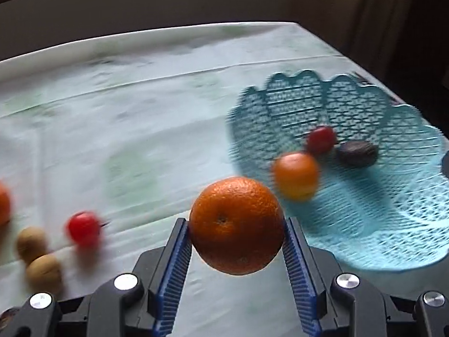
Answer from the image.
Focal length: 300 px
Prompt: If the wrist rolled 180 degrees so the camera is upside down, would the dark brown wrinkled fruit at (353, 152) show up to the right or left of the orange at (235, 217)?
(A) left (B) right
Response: (A) left

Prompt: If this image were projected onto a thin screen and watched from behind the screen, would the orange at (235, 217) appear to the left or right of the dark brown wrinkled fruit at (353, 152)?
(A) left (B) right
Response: (B) right

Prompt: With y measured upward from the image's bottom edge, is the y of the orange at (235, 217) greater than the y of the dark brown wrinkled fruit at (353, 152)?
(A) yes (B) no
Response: (B) no

